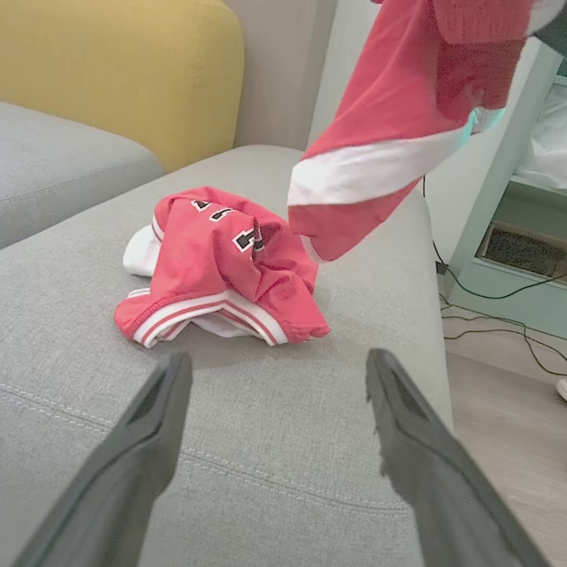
wondering how long the jersey @ (x=222, y=269) is
Report lengths in inches. No need to be exact.
8 in
Planning a pinch grasp: is the jersey @ (x=222, y=269) narrower than the 8.9 in finger gap? Reply YES or NO.
YES
Please estimate how far the jersey @ (x=222, y=269) lies from the red garment @ (x=383, y=135). Report lengths in inches. No need to be exact.
7 in
